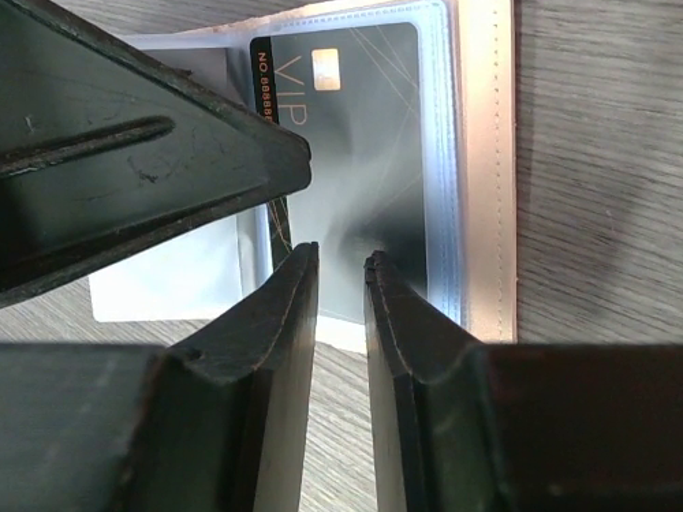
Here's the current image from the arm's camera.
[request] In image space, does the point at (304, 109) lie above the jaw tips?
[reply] Yes.
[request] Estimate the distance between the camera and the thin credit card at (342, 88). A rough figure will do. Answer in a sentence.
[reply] The thin credit card at (342, 88) has a depth from the camera of 14 cm.
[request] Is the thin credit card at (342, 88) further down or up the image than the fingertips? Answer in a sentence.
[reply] In the image, the thin credit card at (342, 88) appears further up.
